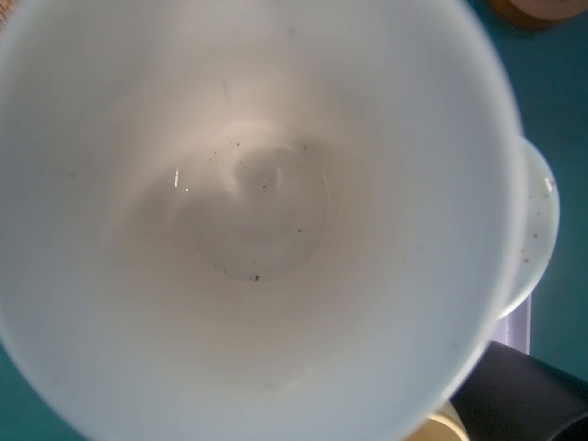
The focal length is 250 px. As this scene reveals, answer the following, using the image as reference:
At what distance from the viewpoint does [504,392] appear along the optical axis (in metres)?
0.163

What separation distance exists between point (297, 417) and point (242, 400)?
0.052 feet

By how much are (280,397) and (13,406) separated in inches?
11.52

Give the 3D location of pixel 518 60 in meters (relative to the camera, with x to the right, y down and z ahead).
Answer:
(0.170, -0.113, 0.220)

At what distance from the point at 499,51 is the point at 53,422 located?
18.54 inches

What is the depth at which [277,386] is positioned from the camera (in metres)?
0.066

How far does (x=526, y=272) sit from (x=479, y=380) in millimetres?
96

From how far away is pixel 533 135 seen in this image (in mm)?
227

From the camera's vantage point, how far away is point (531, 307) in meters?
0.241

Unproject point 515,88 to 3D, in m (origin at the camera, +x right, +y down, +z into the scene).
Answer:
(0.171, -0.095, 0.222)

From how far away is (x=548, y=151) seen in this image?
0.755 feet

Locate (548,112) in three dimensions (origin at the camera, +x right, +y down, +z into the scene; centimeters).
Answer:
(20.0, -7.9, 22.7)

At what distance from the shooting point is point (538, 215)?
126mm

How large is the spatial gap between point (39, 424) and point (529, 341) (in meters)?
0.455

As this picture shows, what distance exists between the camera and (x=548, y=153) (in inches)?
9.07

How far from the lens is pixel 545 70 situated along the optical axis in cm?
22.4

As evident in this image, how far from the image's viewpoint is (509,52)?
0.219 meters
